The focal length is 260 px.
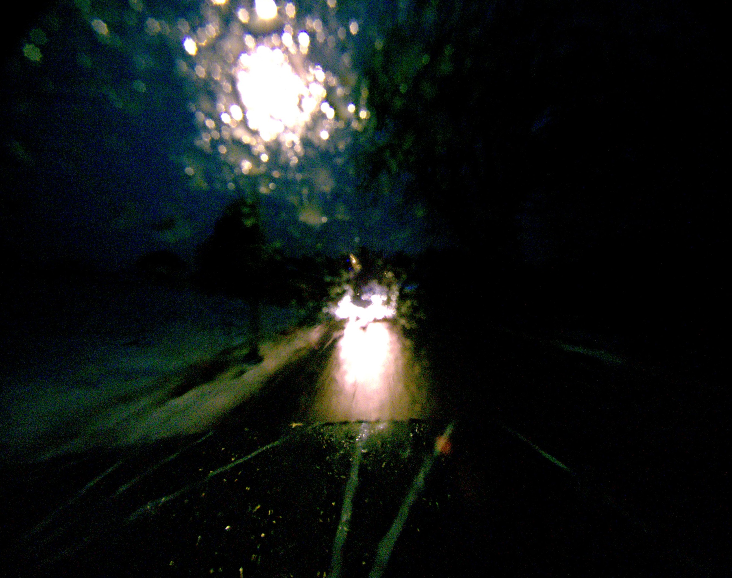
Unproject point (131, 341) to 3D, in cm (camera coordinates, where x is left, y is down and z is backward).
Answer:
(867, 184, -943)

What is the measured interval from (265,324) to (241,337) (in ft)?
13.0

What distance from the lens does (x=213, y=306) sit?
74.2ft

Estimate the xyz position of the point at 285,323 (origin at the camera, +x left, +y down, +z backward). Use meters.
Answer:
(4.97, 1.94, -15.65)

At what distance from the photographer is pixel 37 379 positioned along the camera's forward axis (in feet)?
18.9

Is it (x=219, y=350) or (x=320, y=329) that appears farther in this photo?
(x=320, y=329)

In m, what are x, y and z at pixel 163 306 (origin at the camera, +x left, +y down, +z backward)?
(15.84, 1.14, -20.00)

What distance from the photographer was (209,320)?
49.5ft

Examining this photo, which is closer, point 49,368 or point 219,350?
point 49,368

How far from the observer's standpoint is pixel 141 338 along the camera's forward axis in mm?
9928

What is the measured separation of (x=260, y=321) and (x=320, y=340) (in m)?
8.91

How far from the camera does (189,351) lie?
28.7 ft

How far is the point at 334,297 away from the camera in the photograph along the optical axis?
5122cm

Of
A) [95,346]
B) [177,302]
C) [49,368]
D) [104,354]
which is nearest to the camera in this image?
[49,368]

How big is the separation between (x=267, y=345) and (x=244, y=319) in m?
8.50

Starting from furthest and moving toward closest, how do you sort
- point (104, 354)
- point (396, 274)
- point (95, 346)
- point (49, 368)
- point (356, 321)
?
point (396, 274), point (356, 321), point (95, 346), point (104, 354), point (49, 368)

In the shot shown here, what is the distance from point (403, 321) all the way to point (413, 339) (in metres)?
5.09

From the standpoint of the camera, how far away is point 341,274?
229ft

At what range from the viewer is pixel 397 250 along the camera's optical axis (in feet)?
165

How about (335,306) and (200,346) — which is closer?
(200,346)

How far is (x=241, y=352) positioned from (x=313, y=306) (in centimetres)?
2170

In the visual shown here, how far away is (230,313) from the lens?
61.5ft

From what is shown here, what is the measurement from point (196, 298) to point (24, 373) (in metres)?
25.1
